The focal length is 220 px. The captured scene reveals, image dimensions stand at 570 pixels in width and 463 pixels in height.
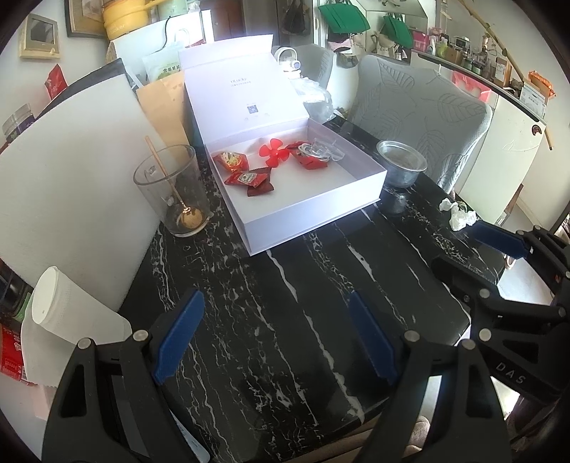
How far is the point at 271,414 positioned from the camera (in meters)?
0.154

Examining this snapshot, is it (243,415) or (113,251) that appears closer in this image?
(243,415)

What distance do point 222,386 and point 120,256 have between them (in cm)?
20.7

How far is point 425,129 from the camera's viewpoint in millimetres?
440

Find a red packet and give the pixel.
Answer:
[315,164]

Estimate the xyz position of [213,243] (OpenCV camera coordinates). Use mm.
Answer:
(-89, 20, 291)

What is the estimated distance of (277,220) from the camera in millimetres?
252

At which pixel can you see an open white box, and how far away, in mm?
(317,210), 270 mm

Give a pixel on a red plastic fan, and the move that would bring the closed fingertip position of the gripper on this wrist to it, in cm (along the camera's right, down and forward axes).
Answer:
(270, 151), offset (-1.2, -17.5, 24.9)

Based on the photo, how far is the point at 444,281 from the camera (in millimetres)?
110

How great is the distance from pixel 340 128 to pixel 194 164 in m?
0.413

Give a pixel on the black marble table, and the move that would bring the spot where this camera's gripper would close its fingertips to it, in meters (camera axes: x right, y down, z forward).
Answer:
[285,320], offset (0.008, 0.063, 0.089)

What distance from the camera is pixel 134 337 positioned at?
0.063 metres

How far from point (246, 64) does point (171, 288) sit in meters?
0.484

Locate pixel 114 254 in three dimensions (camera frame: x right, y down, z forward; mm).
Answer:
(-213, 33, 226)

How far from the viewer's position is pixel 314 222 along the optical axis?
0.287m

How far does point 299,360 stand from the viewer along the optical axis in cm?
19.1

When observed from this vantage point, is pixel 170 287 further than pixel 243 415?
Yes

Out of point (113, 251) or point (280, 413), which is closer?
point (280, 413)

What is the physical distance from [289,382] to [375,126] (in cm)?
66.4

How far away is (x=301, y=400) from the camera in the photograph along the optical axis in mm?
163

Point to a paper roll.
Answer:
[71, 313]

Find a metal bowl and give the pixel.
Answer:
(400, 167)
